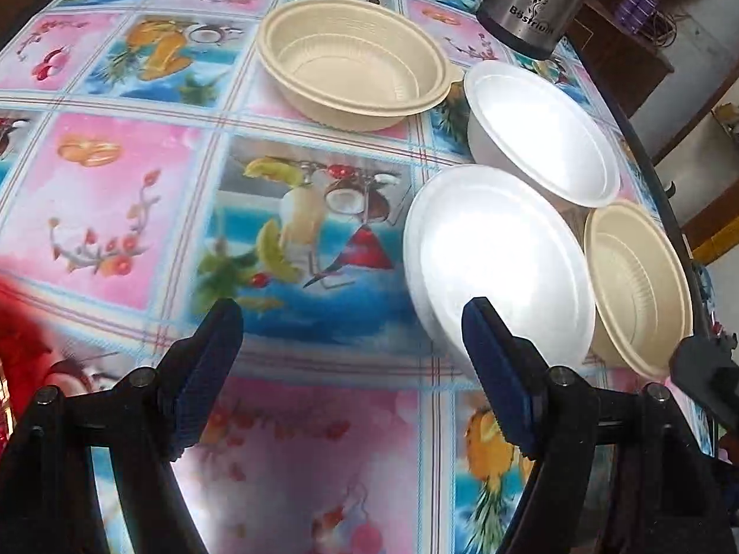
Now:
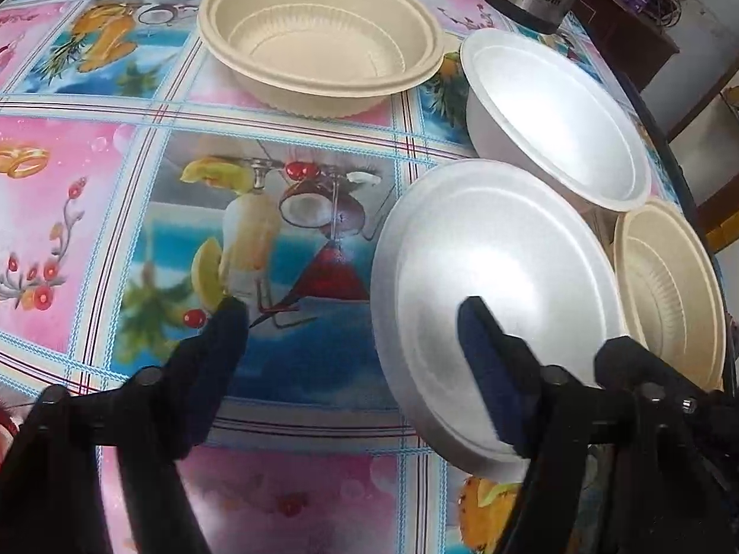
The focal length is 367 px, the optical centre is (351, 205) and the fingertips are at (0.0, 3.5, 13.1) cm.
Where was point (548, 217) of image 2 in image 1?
[531, 213]
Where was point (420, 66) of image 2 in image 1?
[432, 94]
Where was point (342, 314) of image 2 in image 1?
[374, 279]
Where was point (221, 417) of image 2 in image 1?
[280, 357]
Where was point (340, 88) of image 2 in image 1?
[369, 108]
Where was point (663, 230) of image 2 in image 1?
[634, 228]
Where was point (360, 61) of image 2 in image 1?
[384, 86]
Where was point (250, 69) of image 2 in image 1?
[300, 88]
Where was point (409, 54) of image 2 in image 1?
[423, 82]
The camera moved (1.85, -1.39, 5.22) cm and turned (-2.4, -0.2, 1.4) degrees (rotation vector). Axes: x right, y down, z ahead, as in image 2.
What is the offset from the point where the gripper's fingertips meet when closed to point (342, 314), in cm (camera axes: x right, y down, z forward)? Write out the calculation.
Match in image 1: (374, 279)
Lens distortion: small
Without the rotation = (374, 279) rotated by (2.4, 0.2, -1.4) degrees = (377, 263)
Parallax in y = 263 - 314 = -51 px
Pixels from centre = 263 - 205 = 58 px
Depth = (focal length * move down - pixels from centre * move ahead) / parallax = (367 * (-1.39) - 58 * 5.22) / (-51) = (-510.13 - 302.76) / (-51) = -812.89 / (-51) = 15.9 cm
Right of the camera ≈ -0.4 cm
Down from the camera ≈ 4.9 cm
From the fingertips = (right, down, depth) - fingertips = (-0.4, 4.9, 15.9) - (0.0, 3.5, 13.1) = (-0.4, 1.4, 2.8) cm
Between the fingers? no
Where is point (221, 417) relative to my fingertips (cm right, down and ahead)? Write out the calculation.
Match in image 1: (280, 357)
Lens distortion: too large to triangulate
Depth ≈ 12.1 cm
Right of the camera ≈ -5.1 cm
Down from the camera ≈ 8.4 cm
From the fingertips = (right, down, depth) - fingertips = (-5.1, 8.4, 12.1) - (0.0, 3.5, 13.1) = (-5.1, 4.9, -1.0) cm
Between the fingers? no
